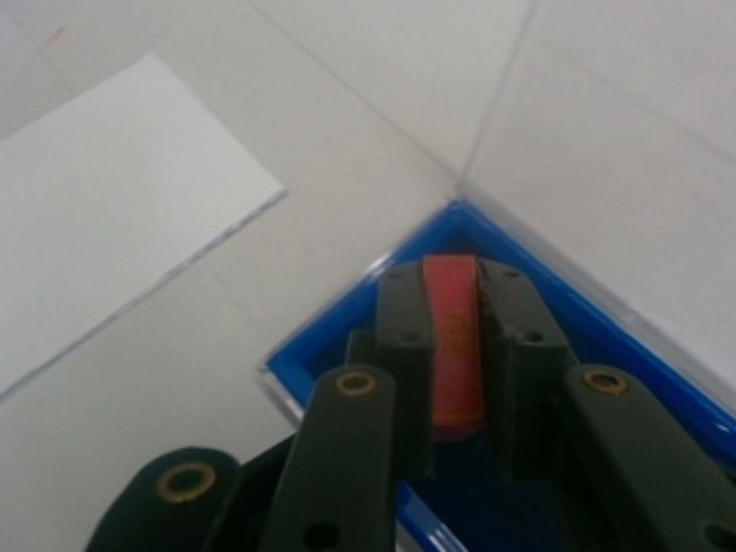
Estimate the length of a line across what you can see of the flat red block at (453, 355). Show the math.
Real size ≈ 3.9 cm
Edges: (450, 257), (457, 438)
Size in the image = √((457 - 450)² + (438 - 257)²) = 181 px
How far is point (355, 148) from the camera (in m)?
0.200
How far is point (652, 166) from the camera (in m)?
0.189
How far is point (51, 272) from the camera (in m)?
0.182
